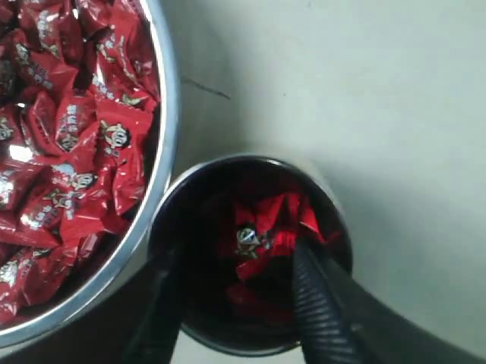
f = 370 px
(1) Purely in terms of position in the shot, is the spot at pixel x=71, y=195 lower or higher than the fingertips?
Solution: higher
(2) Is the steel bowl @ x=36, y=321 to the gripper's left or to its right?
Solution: left
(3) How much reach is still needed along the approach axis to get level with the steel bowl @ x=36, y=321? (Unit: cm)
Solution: ~3.5 cm
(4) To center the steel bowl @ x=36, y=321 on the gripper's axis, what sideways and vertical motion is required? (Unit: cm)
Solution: left 9.2 cm, down 5.4 cm
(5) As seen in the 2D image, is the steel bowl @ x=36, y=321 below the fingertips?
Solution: yes
